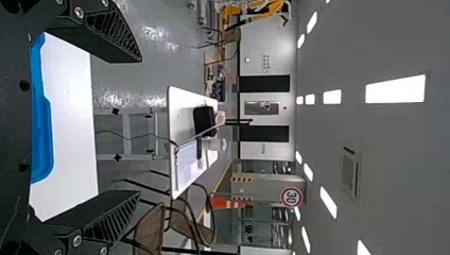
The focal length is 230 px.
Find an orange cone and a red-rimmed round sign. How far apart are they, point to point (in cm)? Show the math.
Orange cone: at (221, 204), depth ≈ 475.6 cm
Red-rimmed round sign: at (291, 193), depth ≈ 475.4 cm
Difference across the image ≈ 146.9 cm
Depth difference = 475.6 - 475.4 = 0.2 cm
Total distance = √(difference across the image² + depth difference²) = √(146.9² + 0.2²) = 146.9 cm
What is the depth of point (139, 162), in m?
2.194
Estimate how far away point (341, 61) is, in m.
4.551
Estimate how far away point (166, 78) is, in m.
2.841
